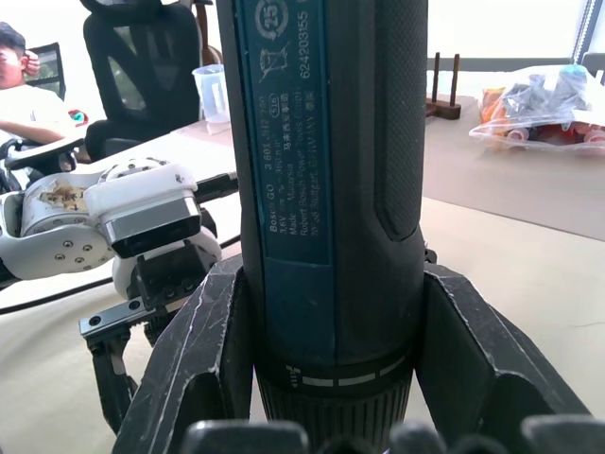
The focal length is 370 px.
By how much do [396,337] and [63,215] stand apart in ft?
0.774

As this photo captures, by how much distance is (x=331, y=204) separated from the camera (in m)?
0.061

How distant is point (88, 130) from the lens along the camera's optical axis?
4.306 ft

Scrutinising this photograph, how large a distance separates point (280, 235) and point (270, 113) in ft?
0.068

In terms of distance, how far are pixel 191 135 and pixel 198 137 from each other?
0.022 meters

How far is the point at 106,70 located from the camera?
3.986 feet

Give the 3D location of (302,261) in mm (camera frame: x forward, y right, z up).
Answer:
(65, 0, -7)

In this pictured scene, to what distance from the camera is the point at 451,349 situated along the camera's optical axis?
0.067 meters

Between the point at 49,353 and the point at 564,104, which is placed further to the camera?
the point at 564,104

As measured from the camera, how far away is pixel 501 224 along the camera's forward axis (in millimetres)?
353

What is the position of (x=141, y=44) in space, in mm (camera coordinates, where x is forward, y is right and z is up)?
(1143, -503, 550)

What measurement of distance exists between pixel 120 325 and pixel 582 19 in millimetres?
938

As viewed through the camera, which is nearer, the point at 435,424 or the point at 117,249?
the point at 435,424

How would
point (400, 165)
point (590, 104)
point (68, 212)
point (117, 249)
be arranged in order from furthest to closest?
point (590, 104)
point (68, 212)
point (117, 249)
point (400, 165)

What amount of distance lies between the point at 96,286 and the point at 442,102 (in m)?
0.605

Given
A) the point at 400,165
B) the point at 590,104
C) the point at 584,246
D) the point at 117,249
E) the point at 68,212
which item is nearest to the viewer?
the point at 400,165

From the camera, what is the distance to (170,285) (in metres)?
0.194

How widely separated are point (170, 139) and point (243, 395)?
0.733 meters

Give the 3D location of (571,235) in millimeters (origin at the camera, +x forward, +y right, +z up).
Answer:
(324, 238, -13)

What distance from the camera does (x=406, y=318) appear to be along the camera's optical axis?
0.072 meters

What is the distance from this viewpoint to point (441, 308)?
0.233 feet

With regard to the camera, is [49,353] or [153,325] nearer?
[153,325]

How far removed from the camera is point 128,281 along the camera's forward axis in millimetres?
204
